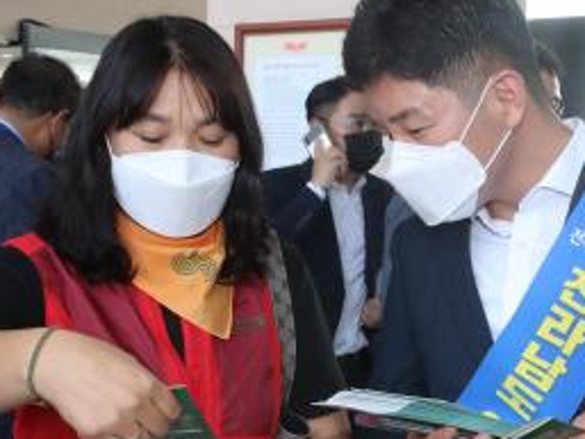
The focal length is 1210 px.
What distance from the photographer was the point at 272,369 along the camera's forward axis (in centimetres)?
160

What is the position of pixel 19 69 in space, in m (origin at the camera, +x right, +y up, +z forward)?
(-0.69, 0.38, 3.21)

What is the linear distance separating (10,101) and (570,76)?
3.11 m

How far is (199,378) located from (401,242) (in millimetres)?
390

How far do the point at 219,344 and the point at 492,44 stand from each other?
0.52m

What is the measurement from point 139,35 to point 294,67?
3.06 m

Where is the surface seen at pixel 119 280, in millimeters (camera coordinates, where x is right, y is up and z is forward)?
(-214, -78, 1535)

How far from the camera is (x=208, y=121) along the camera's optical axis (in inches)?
62.8

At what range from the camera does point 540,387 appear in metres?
1.55

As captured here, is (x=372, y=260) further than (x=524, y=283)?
Yes

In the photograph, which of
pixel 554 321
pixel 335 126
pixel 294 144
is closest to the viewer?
pixel 554 321

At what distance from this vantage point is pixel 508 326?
1.58 metres

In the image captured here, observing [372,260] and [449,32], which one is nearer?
[449,32]

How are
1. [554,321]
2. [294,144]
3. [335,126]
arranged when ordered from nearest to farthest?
[554,321] < [335,126] < [294,144]

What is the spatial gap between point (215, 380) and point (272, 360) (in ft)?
0.32

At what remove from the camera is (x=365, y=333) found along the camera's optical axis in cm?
393

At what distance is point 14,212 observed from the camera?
113 inches

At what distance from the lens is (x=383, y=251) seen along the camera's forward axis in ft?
12.7

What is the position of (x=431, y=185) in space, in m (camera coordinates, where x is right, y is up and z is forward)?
(0.18, 0.05, 1.59)

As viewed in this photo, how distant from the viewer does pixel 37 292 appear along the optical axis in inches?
57.9

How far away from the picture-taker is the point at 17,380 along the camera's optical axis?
1.34m

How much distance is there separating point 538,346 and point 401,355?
0.76 feet

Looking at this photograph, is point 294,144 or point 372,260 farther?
point 294,144
